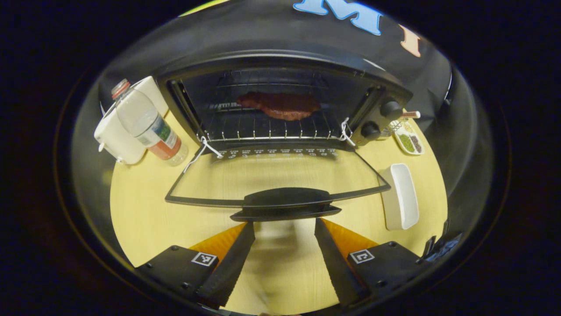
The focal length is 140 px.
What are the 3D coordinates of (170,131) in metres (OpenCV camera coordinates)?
(-0.194, -0.060, 0.184)

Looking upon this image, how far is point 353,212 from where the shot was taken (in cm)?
21.0

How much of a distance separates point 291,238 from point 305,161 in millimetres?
150

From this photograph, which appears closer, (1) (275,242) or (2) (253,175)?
(1) (275,242)

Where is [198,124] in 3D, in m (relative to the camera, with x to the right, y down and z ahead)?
(-0.128, -0.065, 0.186)

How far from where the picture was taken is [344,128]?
0.717 ft

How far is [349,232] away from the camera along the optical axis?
4.01 inches

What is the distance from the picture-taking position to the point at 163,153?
19.5 cm

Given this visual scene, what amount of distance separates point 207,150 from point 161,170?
0.437ft

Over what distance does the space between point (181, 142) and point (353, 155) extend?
349 millimetres

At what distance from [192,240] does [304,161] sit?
0.843 feet

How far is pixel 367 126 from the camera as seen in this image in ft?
0.646

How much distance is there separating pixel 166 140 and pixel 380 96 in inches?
13.88

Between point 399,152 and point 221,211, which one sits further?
point 399,152

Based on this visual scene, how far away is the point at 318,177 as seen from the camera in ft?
0.774

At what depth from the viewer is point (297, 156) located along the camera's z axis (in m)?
0.251

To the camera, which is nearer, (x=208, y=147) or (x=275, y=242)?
(x=275, y=242)

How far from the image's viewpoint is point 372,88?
0.456ft

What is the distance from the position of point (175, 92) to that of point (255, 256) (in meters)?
0.282

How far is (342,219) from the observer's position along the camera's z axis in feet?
0.666

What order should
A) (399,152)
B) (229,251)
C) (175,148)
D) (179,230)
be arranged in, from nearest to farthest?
(229,251)
(179,230)
(175,148)
(399,152)

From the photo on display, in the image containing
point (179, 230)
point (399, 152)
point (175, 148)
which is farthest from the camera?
point (399, 152)

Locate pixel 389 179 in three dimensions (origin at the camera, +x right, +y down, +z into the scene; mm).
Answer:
(211, 40, 209)
